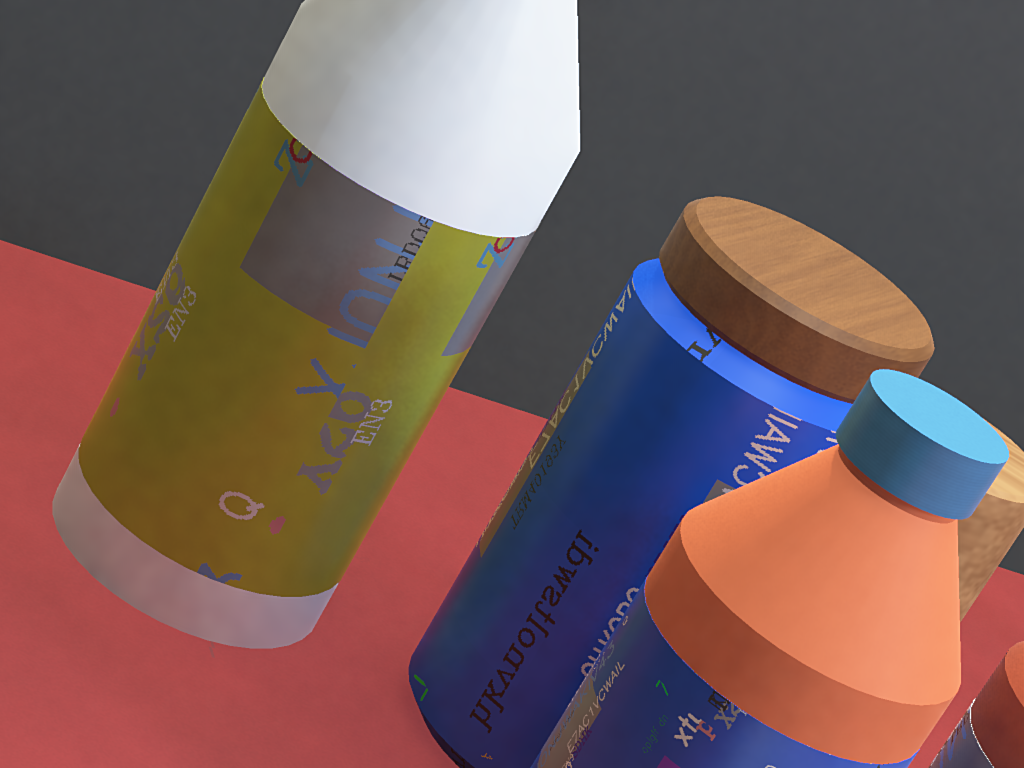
Operator: Point (567, 454) vs the bottle located at (800, 606), which is nearer the lens?
Robot: bottle located at (800, 606)
Operator: Camera distance of point (926, 751)? I need it in cm. No need to be exact. Digits only.
Robot: 75
Operator: I want to know how far the bottle located at (800, 606) is from the jar located at (648, 447). I need it in cm. No need to be exact. Digits only.
Robot: 8
Operator: Using depth, how far is point (602, 692) from point (983, 534)? I need it in cm. No need to be exact. Digits only.
Robot: 24
